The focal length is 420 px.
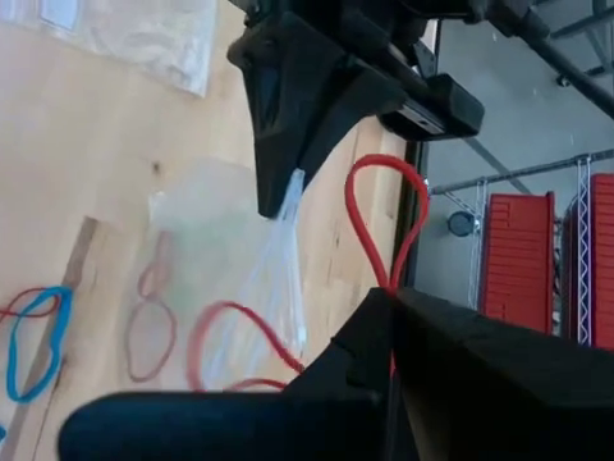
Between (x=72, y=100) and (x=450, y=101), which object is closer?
(x=450, y=101)

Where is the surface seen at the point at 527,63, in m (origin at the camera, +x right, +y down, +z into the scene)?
(1.606, -1.217, 2.862)

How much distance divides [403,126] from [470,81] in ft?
7.61

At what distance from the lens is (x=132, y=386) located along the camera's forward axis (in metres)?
0.34

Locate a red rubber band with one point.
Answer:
(383,210)

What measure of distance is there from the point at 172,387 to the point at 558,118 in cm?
362.8

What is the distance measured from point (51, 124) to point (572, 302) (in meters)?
1.26

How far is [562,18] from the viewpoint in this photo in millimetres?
2883

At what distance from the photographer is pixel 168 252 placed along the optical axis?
1.205ft

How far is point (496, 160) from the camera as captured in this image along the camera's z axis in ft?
7.72

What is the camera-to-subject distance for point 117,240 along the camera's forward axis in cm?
34.4

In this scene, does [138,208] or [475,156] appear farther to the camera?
[475,156]

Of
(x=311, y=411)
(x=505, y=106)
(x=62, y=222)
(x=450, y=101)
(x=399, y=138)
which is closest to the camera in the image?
(x=311, y=411)

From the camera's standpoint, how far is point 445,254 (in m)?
1.87

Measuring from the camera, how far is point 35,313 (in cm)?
30.5

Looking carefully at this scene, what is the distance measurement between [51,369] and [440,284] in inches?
67.39

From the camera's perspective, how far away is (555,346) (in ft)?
0.20

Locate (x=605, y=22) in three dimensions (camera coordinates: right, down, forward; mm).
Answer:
(2043, -1427, 2631)
